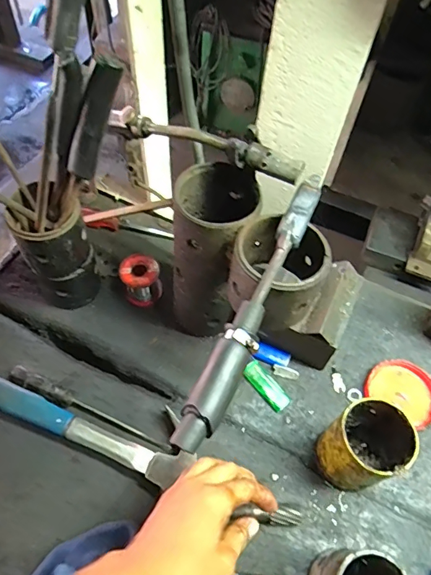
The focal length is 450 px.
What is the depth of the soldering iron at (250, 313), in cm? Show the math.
Edges: (315, 187), (184, 451)
True size parallel to the image plane ~ 24.5 cm
Size in the image = sqrt((315 - 184)**2 + (451 - 187)**2) = 295 px
Distance from the camera = focal length * true size / size in the image = 450 * 24.5 / 295 = 37.4 cm
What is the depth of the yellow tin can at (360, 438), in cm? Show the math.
Edges: (314, 445), (419, 445)
True size parallel to the image plane ~ 11.4 cm
Size in the image = 419 - 314 = 105 px
Distance from the camera = focal length * true size / size in the image = 450 * 11.4 / 105 = 48.9 cm
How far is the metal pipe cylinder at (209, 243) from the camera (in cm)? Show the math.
Edges: (215, 162), (215, 335)
True size parallel to the image plane ~ 20.6 cm
Size in the image = 335 - 162 = 173 px
Distance from the camera = focal length * true size / size in the image = 450 * 20.6 / 173 = 53.6 cm
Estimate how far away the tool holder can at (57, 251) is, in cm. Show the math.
Edges: (64, 198), (94, 299)
True size parallel to the image plane ~ 13.0 cm
Size in the image = sqrt((94 - 64)**2 + (299 - 198)**2) = 105 px
Distance from the camera = focal length * true size / size in the image = 450 * 13.0 / 105 = 55.7 cm
